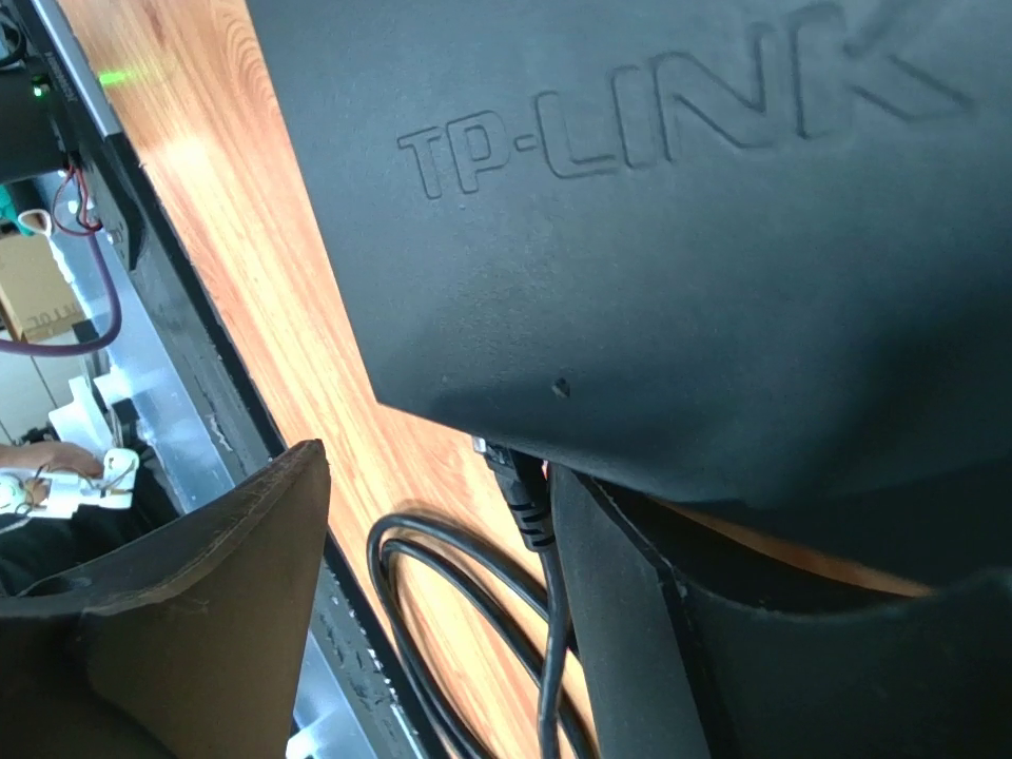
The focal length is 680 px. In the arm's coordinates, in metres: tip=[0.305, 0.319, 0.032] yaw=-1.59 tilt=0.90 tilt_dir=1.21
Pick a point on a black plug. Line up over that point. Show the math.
Black plug: pixel (522, 484)
Spot straight below the gripper: (446, 455)
Gap right in the picture ≈ 0.019 m
Gap up in the picture ≈ 0.001 m
Picture right, in the arm's axes = (cos(yaw), sin(yaw)) = (cos(-1.59), sin(-1.59)) = (-0.019, -1.000)
Picture up, in the arm's axes = (-sin(yaw), cos(yaw)) = (1.000, -0.019)
Move = gap right × picture right + gap up × picture up = 0.019 × (-0.019, -1.000) + 0.001 × (1.000, -0.019) = (0.001, -0.019) m
New position = tip + move = (0.305, 0.319) + (0.001, -0.019) = (0.306, 0.300) m
Length of the move = √(0.001² + (-0.019)²) = 0.019 m
Lined up already (within 0.02 m)? 0.019 < 0.02, so yes
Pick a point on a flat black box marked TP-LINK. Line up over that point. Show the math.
Flat black box marked TP-LINK: pixel (734, 206)
Spot straight below the gripper: (446, 455)
Gap right in the picture ≈ 0.056 m
Gap up in the picture ≈ 0.075 m
Picture right, in the arm's axes = (cos(yaw), sin(yaw)) = (cos(-1.59), sin(-1.59)) = (-0.019, -1.000)
Picture up, in the arm's axes = (-sin(yaw), cos(yaw)) = (1.000, -0.019)
Move = gap right × picture right + gap up × picture up = 0.056 × (-0.019, -1.000) + 0.075 × (1.000, -0.019) = (0.074, -0.057) m
New position = tip + move = (0.305, 0.319) + (0.074, -0.057) = (0.379, 0.262) m
Length of the move = √(0.074² + (-0.057)²) = 0.093 m
Lined up already (within 0.02 m)? 0.093 ≥ 0.02, so no
